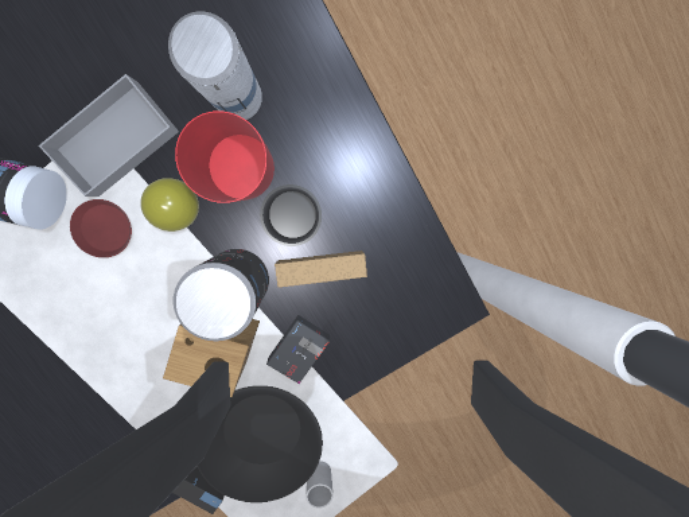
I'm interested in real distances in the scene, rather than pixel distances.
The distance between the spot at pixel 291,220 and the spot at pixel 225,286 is 132 mm.
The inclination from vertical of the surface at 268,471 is 48°.
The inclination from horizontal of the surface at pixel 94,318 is 0°.
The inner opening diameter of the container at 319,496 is 29 mm.
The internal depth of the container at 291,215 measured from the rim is 32 mm.
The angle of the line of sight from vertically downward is 10°.
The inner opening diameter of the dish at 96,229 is 63 mm.
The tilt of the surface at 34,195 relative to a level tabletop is 90°.
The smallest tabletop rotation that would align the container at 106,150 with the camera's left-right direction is 38°.
